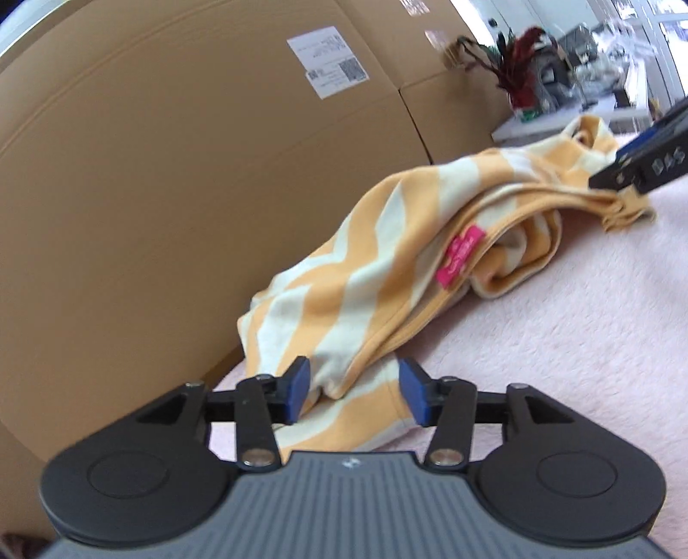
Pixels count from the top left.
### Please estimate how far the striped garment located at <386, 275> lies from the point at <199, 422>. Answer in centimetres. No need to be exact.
12 centimetres.

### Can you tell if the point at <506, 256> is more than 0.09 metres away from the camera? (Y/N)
Y.

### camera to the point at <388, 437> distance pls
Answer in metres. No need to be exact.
0.14 metres.

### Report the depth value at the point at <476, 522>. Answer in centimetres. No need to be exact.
4 centimetres.

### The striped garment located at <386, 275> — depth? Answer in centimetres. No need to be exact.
17 centimetres.

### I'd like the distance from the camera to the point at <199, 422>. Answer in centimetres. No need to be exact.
7 centimetres.

